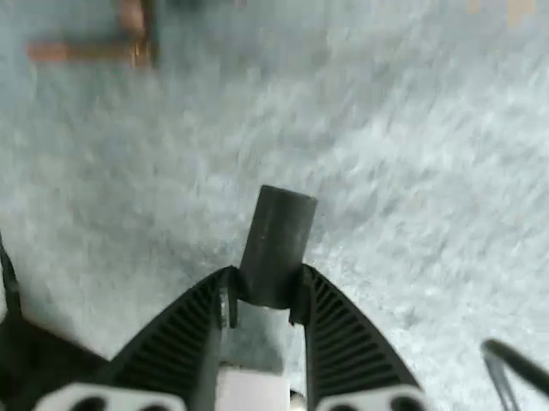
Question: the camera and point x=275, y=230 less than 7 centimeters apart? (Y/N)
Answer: N

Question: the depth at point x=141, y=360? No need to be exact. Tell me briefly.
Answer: 8 centimeters from the camera.

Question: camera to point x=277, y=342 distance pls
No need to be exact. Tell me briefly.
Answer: The depth is 26 centimeters.

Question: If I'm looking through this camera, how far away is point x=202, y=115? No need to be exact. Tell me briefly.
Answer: Roughly 23 centimeters.

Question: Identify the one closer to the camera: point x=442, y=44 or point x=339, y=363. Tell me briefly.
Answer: Should be point x=339, y=363.

